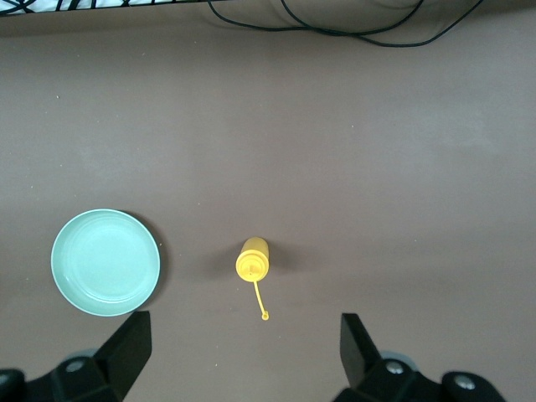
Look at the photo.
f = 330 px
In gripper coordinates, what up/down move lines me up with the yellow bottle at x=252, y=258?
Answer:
Down 54 mm.
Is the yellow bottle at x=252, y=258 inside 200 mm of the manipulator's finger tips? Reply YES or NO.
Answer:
NO.
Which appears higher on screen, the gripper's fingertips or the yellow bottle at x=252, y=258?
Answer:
The yellow bottle at x=252, y=258.
